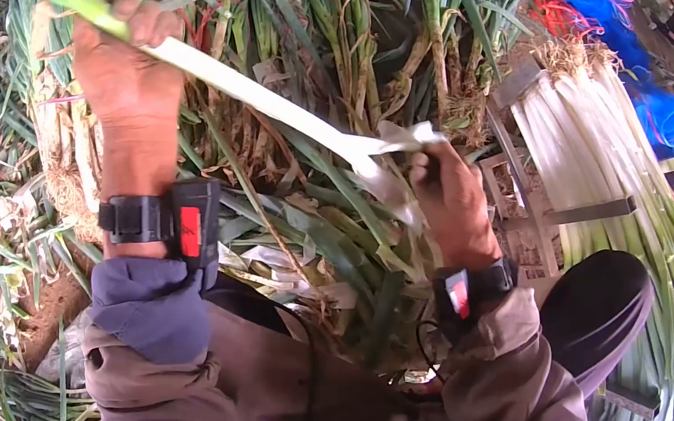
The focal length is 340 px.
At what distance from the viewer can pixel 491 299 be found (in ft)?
1.036

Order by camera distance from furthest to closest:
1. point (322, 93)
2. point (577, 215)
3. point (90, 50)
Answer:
point (322, 93)
point (577, 215)
point (90, 50)

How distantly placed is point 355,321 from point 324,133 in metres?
0.352

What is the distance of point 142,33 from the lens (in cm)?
19.9

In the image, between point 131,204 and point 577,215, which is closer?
point 131,204

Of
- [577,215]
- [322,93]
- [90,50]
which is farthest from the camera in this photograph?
[322,93]

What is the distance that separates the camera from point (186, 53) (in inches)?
9.33

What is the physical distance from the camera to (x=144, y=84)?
0.218 m

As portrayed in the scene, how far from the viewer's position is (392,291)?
0.529 metres

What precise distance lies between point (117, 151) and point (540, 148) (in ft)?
2.307

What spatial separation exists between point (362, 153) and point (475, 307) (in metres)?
0.202

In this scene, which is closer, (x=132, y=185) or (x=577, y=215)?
(x=132, y=185)

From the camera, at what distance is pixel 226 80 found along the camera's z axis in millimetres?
263

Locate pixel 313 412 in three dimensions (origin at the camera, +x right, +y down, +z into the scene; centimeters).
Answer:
(-2.0, 23.0, 33.8)

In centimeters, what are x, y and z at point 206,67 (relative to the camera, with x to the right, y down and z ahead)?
(-10.3, -12.1, 24.9)

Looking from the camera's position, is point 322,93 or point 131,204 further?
point 322,93

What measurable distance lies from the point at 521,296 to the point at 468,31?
35.43 inches

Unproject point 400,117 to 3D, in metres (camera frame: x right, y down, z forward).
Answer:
(0.164, -0.234, 0.825)

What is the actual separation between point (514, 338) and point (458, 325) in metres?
0.064

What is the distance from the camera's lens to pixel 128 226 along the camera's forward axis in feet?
0.708

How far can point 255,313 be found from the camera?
37.2 centimetres

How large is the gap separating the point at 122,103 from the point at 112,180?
0.061m

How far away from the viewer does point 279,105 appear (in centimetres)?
30.0
